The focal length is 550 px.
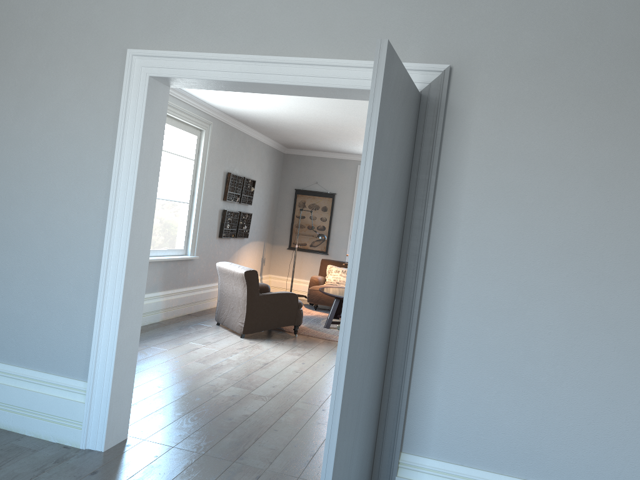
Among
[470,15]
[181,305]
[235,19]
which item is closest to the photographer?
[470,15]

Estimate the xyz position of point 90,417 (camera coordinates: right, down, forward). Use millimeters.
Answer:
(-1262, 997, 3045)

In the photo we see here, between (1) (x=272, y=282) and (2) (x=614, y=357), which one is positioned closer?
(2) (x=614, y=357)

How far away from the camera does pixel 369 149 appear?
6.48 ft

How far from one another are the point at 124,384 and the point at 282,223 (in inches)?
289

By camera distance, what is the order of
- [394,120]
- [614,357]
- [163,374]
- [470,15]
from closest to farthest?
[394,120]
[614,357]
[470,15]
[163,374]

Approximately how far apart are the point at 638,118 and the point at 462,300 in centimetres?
110

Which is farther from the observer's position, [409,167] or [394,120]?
[409,167]

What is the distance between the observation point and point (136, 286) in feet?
10.3

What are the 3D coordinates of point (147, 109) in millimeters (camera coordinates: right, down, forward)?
(-941, -696, 3030)

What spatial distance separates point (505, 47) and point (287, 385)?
3232mm

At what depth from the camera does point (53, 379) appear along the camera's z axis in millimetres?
3118

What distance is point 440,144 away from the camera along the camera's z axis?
262 cm

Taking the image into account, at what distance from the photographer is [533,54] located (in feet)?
8.30

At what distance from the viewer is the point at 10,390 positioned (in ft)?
10.4

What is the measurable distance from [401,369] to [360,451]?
44 centimetres

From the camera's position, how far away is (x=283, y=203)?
10.4 meters

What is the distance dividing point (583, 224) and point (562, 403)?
807 mm

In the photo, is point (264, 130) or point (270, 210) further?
point (270, 210)

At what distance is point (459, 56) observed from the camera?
2.61 metres

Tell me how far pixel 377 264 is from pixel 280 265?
823 cm

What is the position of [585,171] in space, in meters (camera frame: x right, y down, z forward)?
(1.18, -0.29, 2.47)

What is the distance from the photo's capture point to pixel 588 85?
2472 mm
